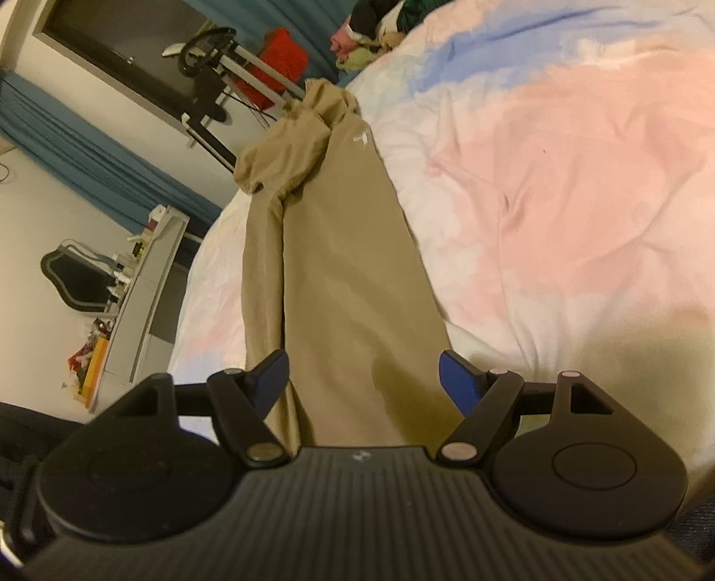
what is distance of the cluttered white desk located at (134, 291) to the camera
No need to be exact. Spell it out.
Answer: One thousand two hundred eighteen millimetres.
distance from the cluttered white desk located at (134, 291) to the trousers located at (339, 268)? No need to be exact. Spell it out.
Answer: One thousand three hundred sixty-one millimetres.
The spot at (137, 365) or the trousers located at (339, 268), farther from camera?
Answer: The spot at (137, 365).
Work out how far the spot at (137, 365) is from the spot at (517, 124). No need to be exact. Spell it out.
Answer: One thousand three hundred eighty-nine millimetres.
